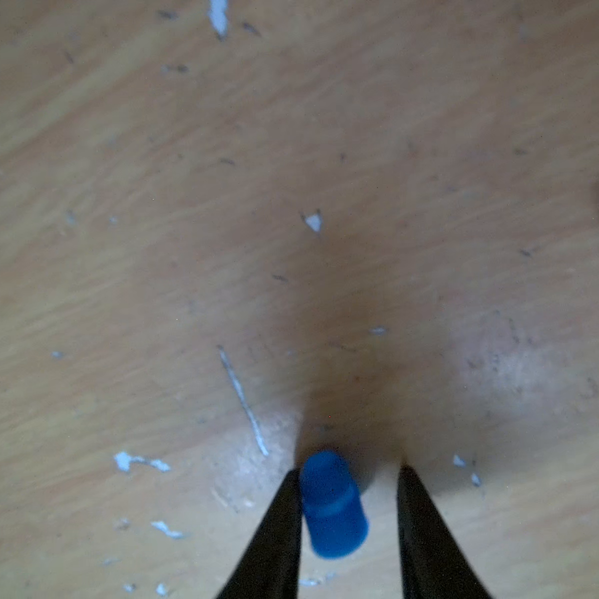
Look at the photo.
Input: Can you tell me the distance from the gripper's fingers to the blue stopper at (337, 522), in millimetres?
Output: 17 millimetres.
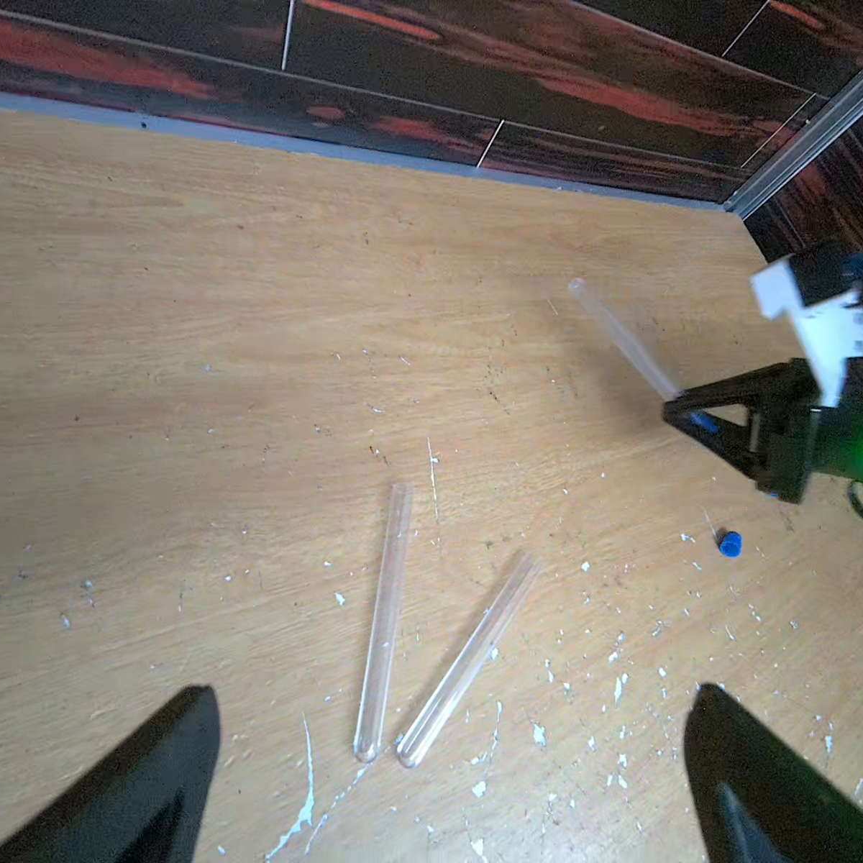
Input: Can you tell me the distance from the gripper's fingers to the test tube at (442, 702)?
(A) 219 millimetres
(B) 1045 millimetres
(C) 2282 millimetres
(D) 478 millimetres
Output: A
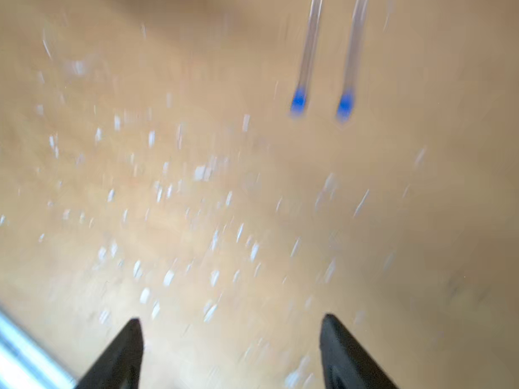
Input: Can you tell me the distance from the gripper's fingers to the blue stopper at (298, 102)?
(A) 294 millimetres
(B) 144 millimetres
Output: A
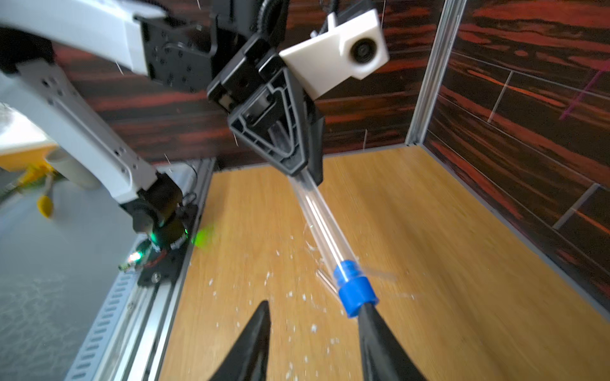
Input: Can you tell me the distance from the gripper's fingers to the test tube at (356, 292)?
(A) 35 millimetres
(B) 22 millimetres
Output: B
